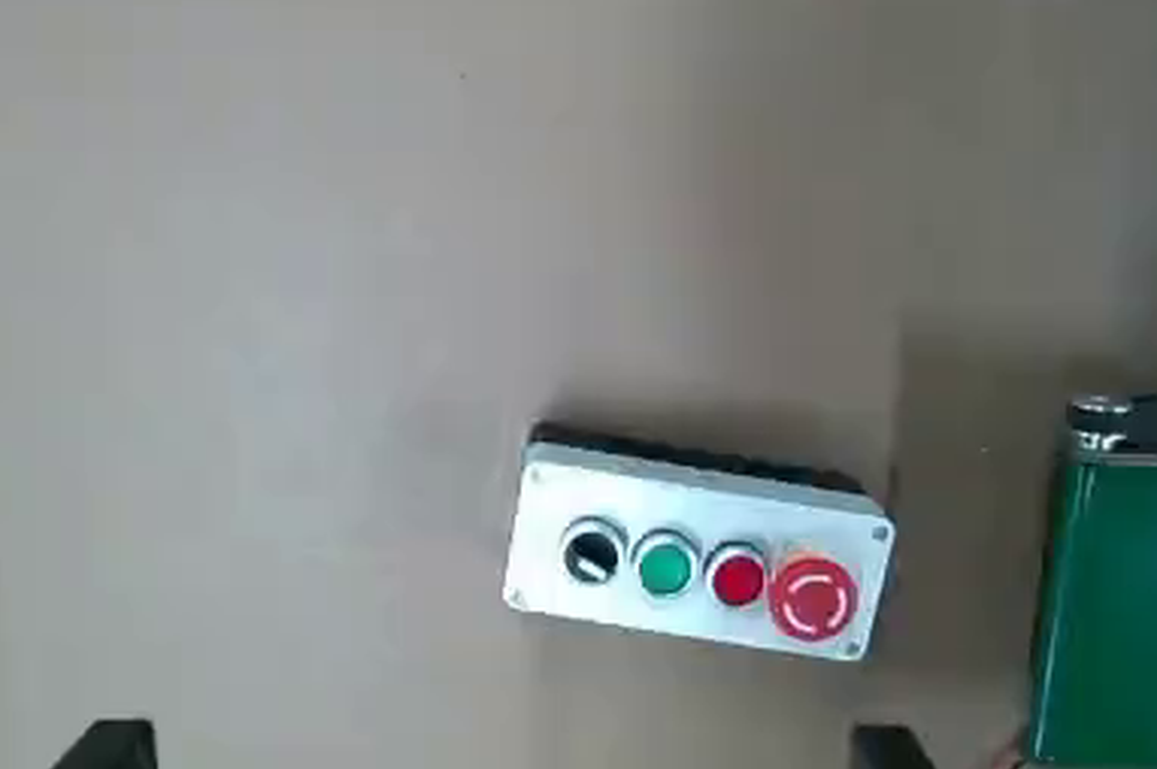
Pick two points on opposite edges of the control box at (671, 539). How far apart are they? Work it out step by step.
Actual size ≈ 17.0 cm
Edges: (517, 514), (885, 575)
Apparent size = √((885 - 517)² + (575 - 514)²) = 373 px
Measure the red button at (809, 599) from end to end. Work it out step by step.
Actual size ≈ 3.7 cm
Edges: (770, 599), (855, 599)
Apparent size = 855 - 770 = 85 px
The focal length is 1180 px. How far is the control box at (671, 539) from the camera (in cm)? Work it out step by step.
Depth = focal length × actual size / apparent size = 1180 × 17.0 / 373 = 53.8 cm
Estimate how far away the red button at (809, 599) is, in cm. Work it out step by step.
Depth = focal length × actual size / apparent size = 1180 × 3.7 / 85 = 51.4 cm
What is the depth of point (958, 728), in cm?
62.5
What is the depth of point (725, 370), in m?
0.58
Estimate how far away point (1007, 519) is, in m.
0.60
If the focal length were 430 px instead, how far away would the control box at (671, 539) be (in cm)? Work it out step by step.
Depth = focal length × actual size / apparent size = 430 × 17.0 / 373 = 19.6 cm
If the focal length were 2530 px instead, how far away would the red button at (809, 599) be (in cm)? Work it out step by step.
Depth = focal length × actual size / apparent size = 2530 × 3.7 / 85 = 110.1 cm
